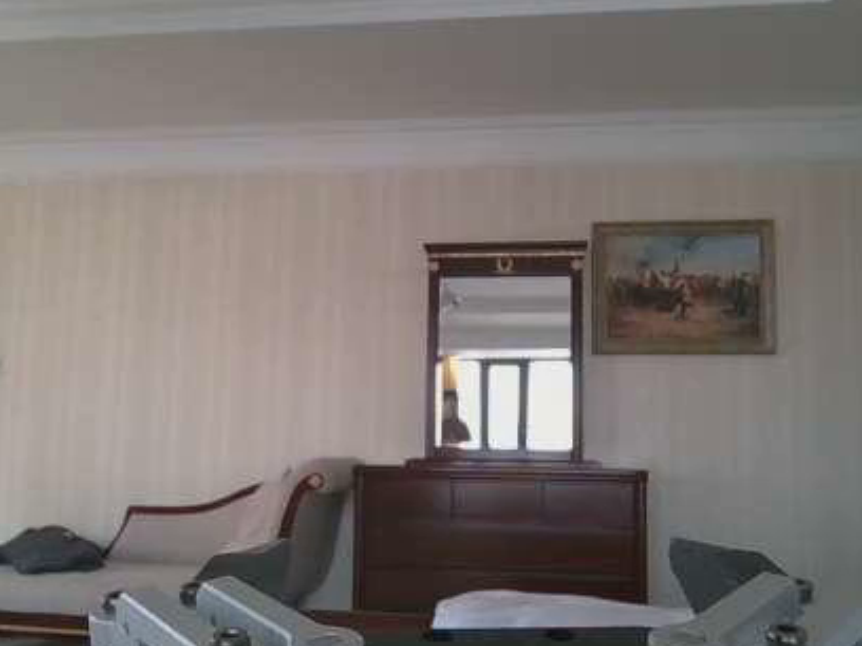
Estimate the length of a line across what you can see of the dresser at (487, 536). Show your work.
Real size ≈ 111.8 cm
Endpoints: (355, 536), (645, 536)
Size in pixels = 645 − 355 = 290 px
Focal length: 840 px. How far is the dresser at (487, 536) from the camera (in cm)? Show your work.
Depth = focal length × real size ÷ size in pixels = 840 × 111.8 ÷ 290 = 323.8 cm
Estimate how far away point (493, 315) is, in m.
3.730
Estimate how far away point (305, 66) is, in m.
3.325
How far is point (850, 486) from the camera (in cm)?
351.0
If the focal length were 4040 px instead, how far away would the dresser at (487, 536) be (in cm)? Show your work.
Depth = focal length × real size ÷ size in pixels = 4040 × 111.8 ÷ 290 = 1557.5 cm
